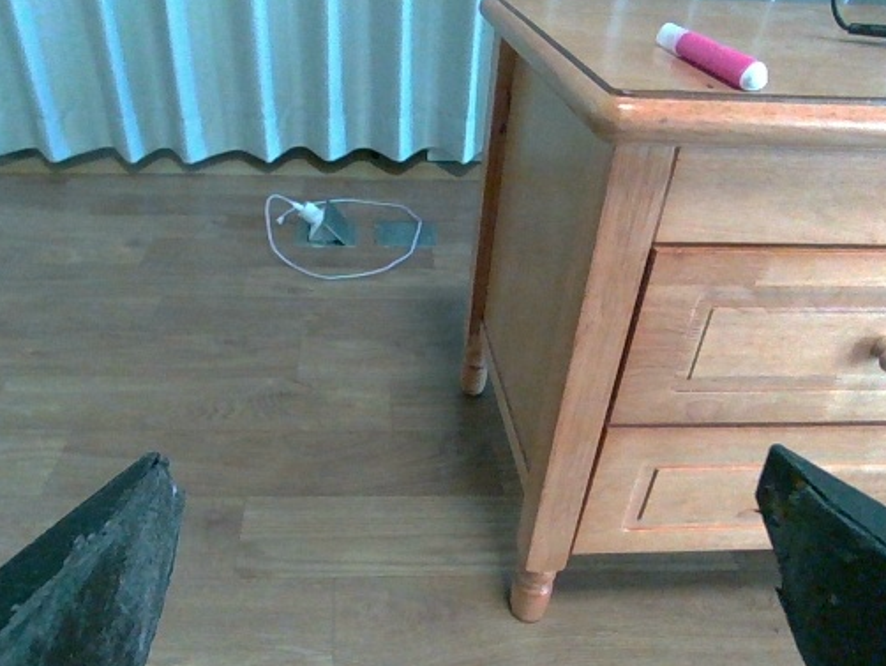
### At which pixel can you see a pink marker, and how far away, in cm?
<712, 57>, 42.5 centimeters

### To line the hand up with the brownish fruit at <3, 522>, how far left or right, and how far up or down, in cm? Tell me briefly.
The camera can't see the brownish fruit from here.

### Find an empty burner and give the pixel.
This photo doesn't show any empty burner.

